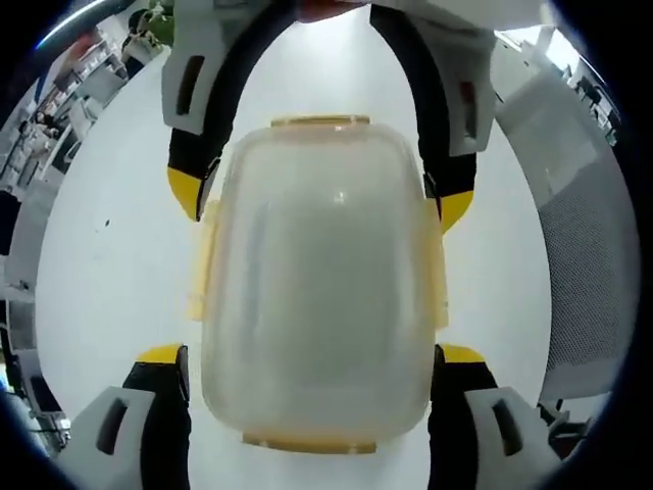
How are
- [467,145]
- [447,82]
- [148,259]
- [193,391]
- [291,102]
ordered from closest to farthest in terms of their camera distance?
[447,82], [467,145], [193,391], [148,259], [291,102]

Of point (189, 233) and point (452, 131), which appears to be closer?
point (452, 131)

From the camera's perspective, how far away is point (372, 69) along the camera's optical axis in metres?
0.245

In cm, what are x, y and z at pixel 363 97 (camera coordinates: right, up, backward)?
(5.5, 18.9, -22.0)

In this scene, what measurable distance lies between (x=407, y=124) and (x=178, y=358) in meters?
0.283

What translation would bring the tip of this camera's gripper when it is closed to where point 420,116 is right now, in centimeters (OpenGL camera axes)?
(4.7, 10.8, 4.9)

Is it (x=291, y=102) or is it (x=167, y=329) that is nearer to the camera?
(x=167, y=329)

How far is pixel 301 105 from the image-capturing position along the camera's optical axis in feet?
0.723

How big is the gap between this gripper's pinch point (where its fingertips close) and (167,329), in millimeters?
147

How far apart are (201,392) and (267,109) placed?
0.314 metres

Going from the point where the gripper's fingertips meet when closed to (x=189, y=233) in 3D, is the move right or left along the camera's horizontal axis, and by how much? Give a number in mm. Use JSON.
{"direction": "left", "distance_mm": 124}

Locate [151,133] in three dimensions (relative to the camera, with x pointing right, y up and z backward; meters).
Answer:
(-0.295, 0.201, -0.251)

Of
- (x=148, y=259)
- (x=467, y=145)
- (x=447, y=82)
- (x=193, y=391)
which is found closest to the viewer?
(x=447, y=82)

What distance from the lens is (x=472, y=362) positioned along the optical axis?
2.79 inches

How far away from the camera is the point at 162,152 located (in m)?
0.226

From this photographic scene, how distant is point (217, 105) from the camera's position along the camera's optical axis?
0.231ft

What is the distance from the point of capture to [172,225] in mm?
187

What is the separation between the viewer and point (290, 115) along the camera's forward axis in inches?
8.49

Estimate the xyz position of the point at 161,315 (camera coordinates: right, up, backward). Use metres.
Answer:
(-0.153, -0.066, -0.160)

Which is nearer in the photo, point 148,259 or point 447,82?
point 447,82

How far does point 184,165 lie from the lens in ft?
0.287

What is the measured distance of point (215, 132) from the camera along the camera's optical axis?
0.262ft

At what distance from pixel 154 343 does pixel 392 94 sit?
40.2 cm

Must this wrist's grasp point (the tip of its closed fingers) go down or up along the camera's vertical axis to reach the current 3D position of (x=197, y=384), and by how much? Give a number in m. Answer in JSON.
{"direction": "down", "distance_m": 0.070}

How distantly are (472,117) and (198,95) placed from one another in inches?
4.33

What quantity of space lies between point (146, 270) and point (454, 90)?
0.277 m

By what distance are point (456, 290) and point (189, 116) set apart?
0.206 meters
